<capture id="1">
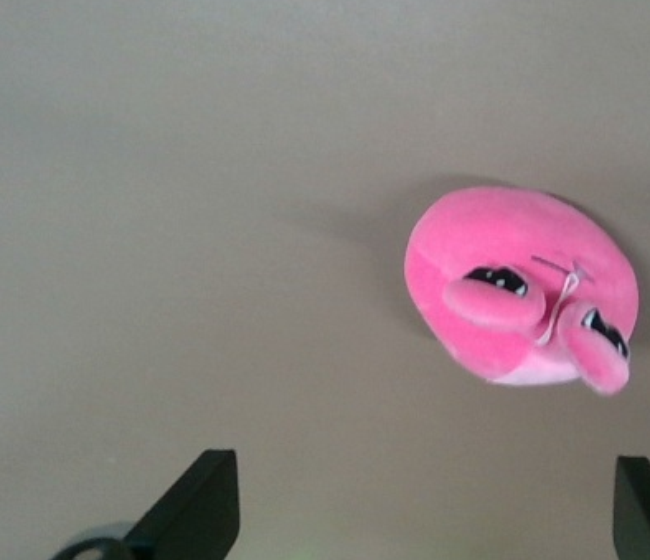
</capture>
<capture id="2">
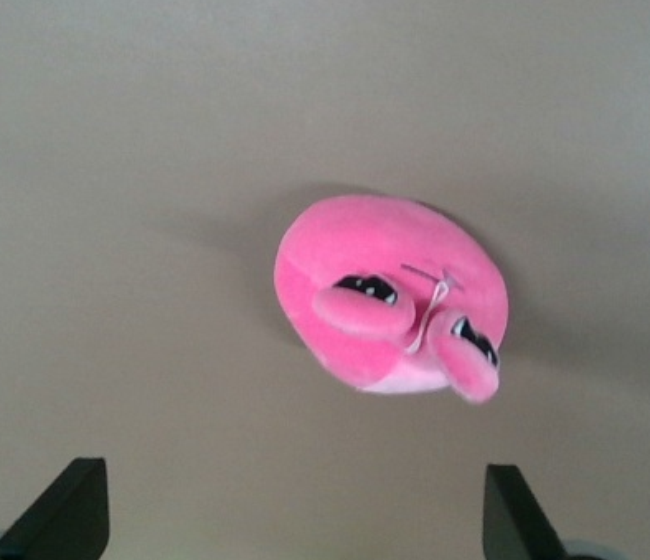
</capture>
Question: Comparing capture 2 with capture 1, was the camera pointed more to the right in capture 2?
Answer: Yes

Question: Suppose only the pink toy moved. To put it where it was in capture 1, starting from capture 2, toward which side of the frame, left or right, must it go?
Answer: Right

